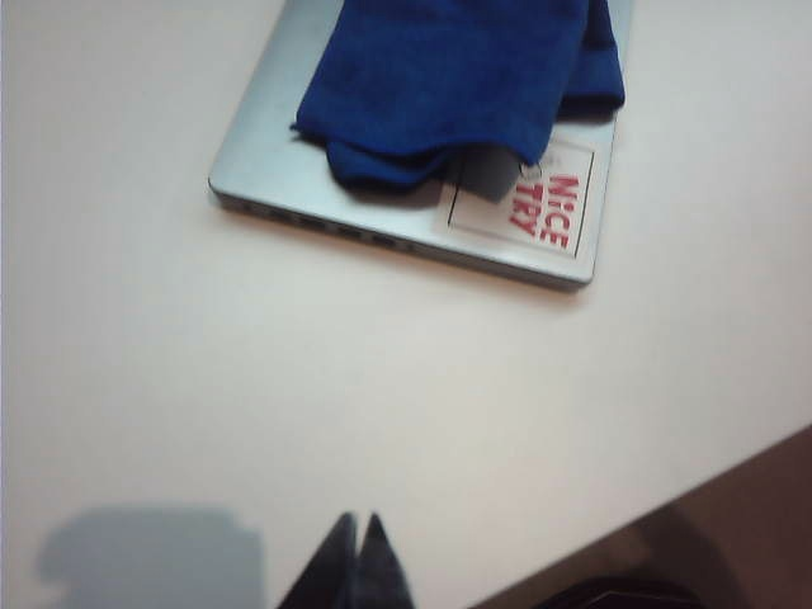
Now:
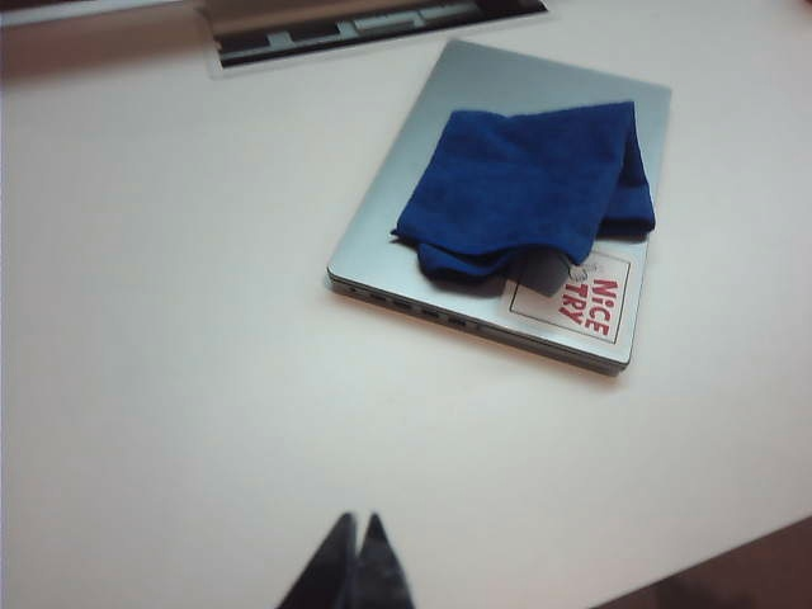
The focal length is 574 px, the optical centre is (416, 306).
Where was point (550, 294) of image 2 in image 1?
[497, 201]
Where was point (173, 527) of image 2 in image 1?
[44, 531]
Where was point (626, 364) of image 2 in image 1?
[588, 282]
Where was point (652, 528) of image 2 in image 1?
[618, 474]
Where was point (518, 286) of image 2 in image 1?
[457, 191]
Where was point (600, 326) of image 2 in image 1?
[558, 237]
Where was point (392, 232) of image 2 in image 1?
[292, 127]
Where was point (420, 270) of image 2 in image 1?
[332, 178]
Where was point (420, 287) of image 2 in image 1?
[333, 200]
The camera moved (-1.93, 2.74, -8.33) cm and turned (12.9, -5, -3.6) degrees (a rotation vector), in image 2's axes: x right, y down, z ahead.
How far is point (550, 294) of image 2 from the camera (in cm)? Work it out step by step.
In image 1: (497, 201)
Lens distortion: small
Corrected for the turn = (497, 201) rotated by (-12.9, 5, 3.6) degrees = (550, 338)
Disparity in y = 338 − 294 = 44 px
Pixels from centre = 338 − 306 = 32 px
Depth = (focal length × move down − pixels from centre × move ahead) / disparity = (574 × 2.74 − 32 × (-8.33)) / 44 = (1572.76 − (-266.56)) / 44 = 1839.32 / 44 = 41.8 cm
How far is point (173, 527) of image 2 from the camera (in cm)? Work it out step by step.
In image 1: (44, 531)
Lens distortion: small
Corrected for the turn = (44, 531) rotated by (-12.9, 5, 3.6) degrees = (56, 654)
Disparity in y = 654 − 527 = 127 px
Pixels from centre = 654 − 306 = 348 px
Depth = (focal length × move down − pixels from centre × move ahead) / disparity = (574 × 2.74 − 348 × (-8.33)) / 127 = (1572.76 − (-2898.84)) / 127 = 4471.6 / 127 = 35.2 cm
